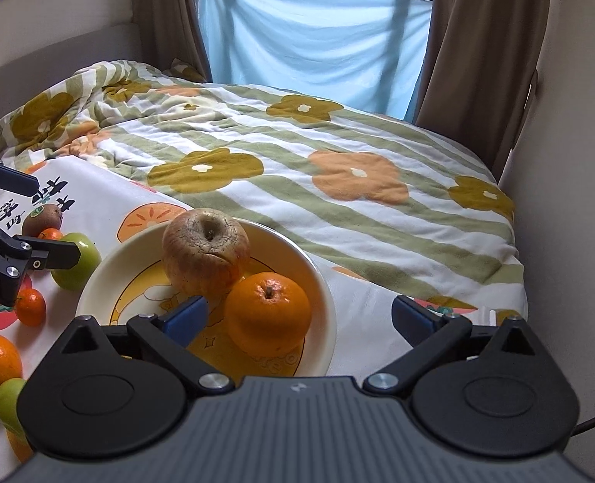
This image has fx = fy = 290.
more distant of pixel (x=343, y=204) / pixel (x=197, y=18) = Pixel (x=197, y=18)
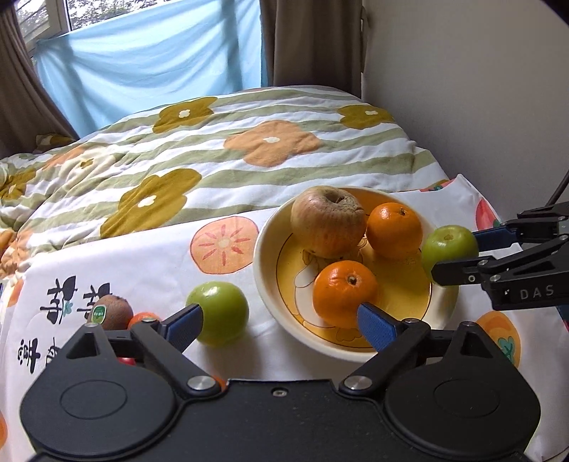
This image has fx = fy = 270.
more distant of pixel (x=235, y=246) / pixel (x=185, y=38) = Pixel (x=185, y=38)
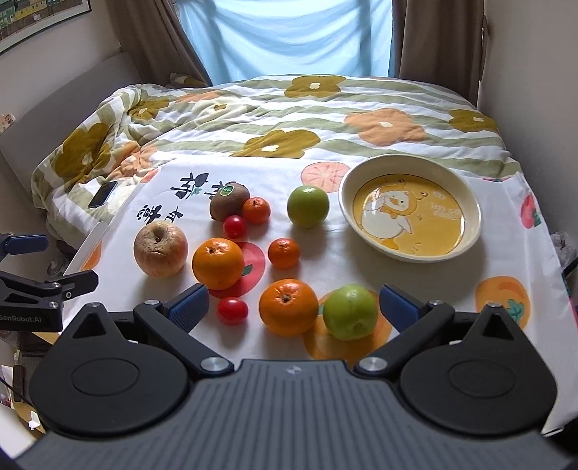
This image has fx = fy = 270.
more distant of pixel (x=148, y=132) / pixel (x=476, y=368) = Pixel (x=148, y=132)
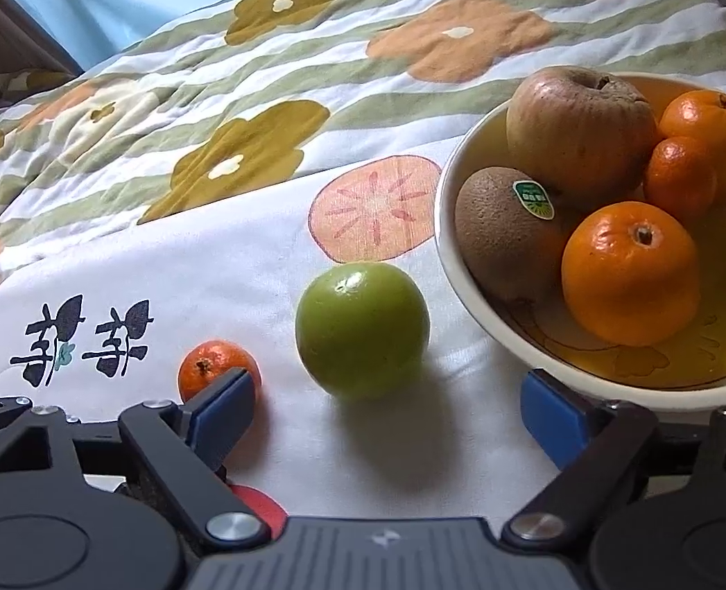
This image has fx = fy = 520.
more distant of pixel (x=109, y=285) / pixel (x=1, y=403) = Pixel (x=109, y=285)
